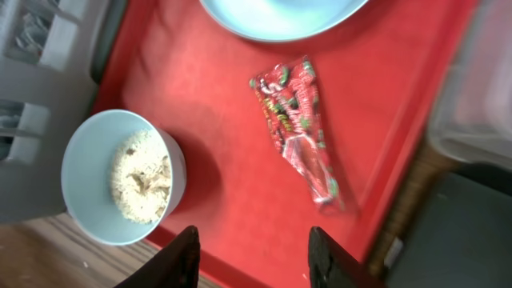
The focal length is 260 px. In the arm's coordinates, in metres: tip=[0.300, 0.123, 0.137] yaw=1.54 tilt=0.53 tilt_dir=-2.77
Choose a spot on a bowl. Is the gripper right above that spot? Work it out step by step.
Bowl: pixel (102, 133)
Spot straight below the gripper: (290, 190)
Gap right in the image ≈ -0.179 m
Gap up in the image ≈ 0.052 m
Image right, in the arm's axes = (cos(yaw), sin(yaw)) = (cos(1.54), sin(1.54)) = (0.031, 1.000)
Image up, in the arm's axes = (-sin(yaw), cos(yaw)) = (-1.000, 0.031)
Move = gap right × image right + gap up × image up = -0.179 × (0.031, 1.000) + 0.052 × (-1.000, 0.031) = (-0.058, -0.177) m
Goal = tip + move = (0.300, 0.123) + (-0.058, -0.177) = (0.242, -0.054) m
Length of the move = √((-0.058)² + (-0.177)²) = 0.186 m
Lined up (within 0.02 m)? 0.186 ≥ 0.02, so no
